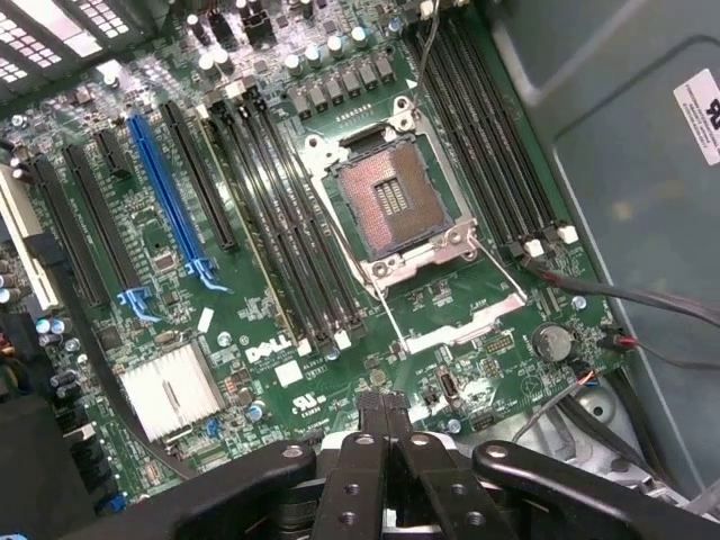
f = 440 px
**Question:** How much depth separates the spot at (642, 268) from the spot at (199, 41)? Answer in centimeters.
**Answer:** roughly 4.1 centimeters

